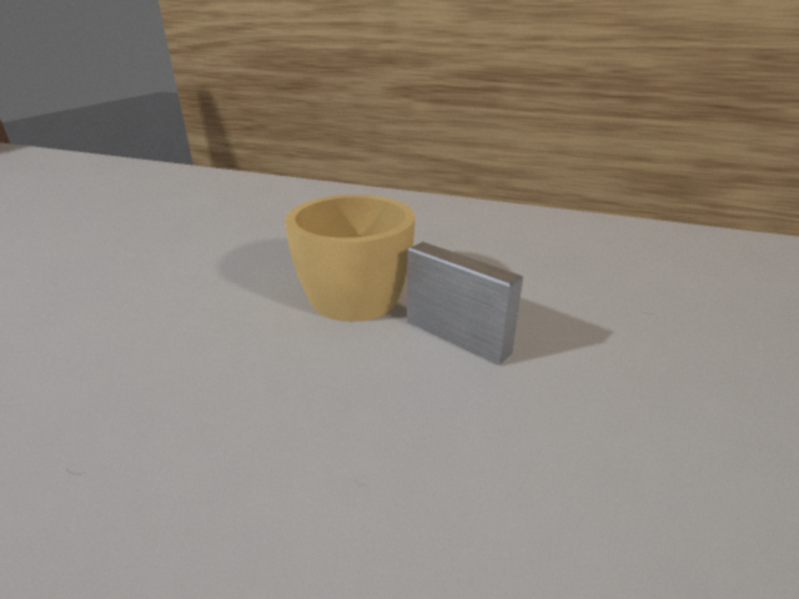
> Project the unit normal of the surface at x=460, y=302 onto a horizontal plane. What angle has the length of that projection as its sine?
90°
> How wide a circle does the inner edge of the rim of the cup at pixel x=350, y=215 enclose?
5.3 cm
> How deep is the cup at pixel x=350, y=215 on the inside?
4.1 cm
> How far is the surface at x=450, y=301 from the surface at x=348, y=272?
4.7 cm
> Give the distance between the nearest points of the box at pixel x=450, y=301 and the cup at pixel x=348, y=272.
0.5 cm
